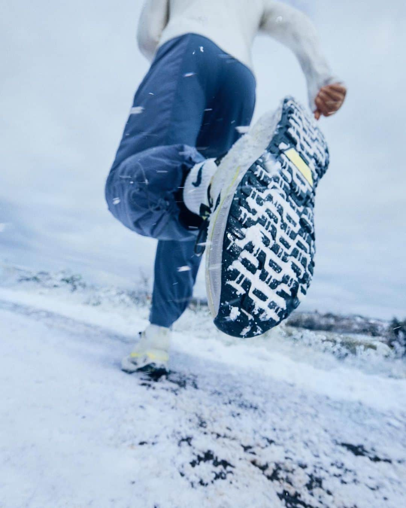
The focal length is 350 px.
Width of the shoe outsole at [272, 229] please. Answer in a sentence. I'd estimate 10.6 cm.
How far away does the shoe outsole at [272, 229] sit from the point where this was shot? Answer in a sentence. I'd say 42.0 cm.
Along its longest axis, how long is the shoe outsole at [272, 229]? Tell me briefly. 28.0 cm.
